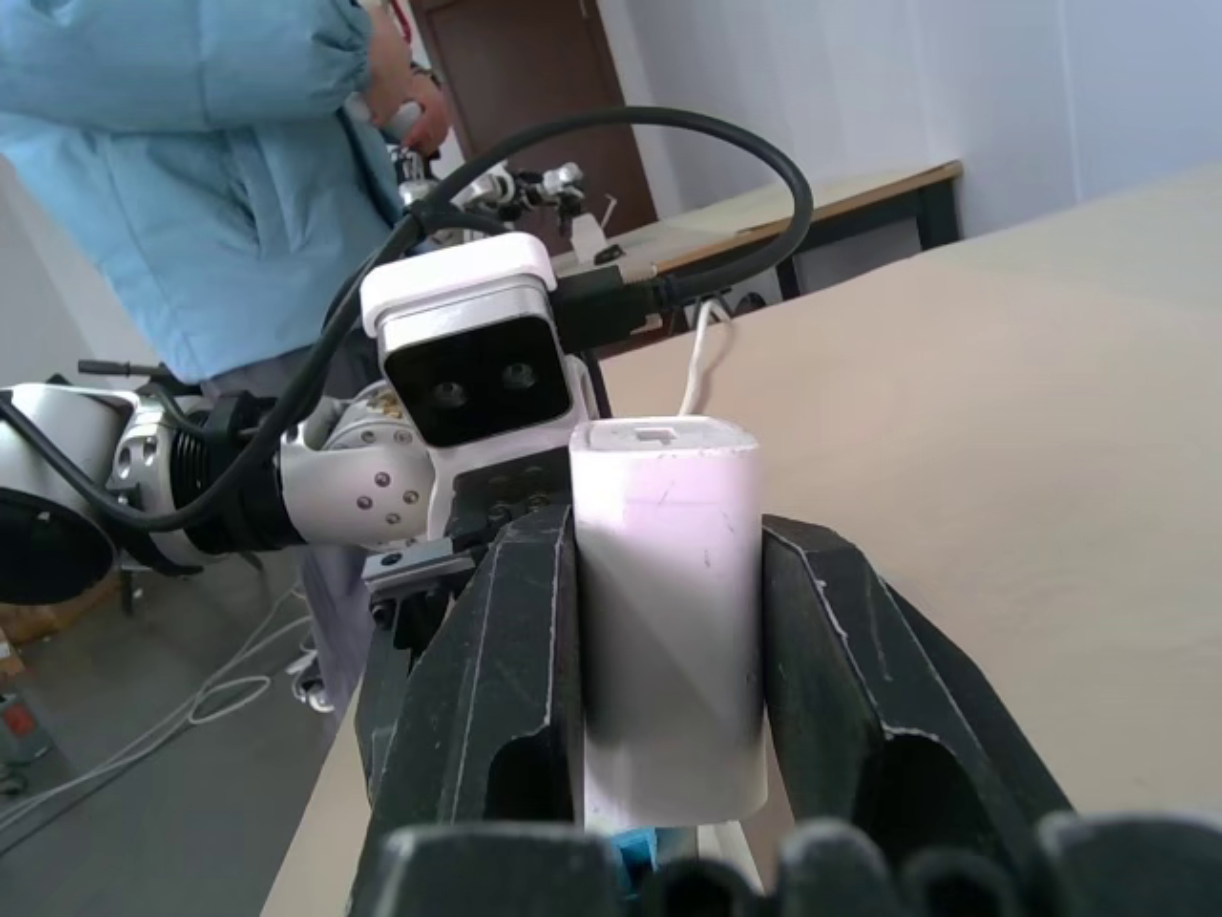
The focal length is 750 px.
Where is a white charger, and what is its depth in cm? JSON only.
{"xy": [663, 486], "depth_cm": 8.1}
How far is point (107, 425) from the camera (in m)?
0.26
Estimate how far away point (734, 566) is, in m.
0.08
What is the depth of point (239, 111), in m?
0.71
